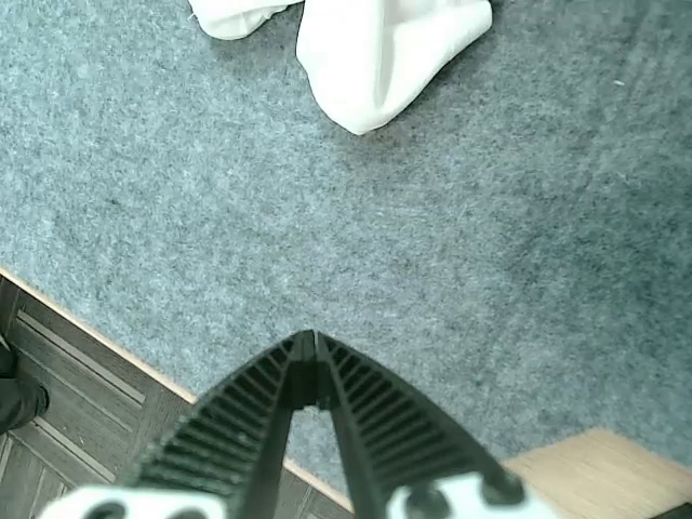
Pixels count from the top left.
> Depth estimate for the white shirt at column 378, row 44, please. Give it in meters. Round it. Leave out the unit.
0.20
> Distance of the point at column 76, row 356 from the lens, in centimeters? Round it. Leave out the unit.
125
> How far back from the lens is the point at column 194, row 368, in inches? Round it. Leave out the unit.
11
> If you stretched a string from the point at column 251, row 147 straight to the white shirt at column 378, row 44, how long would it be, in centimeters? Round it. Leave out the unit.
9
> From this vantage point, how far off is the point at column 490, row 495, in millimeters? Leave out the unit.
75
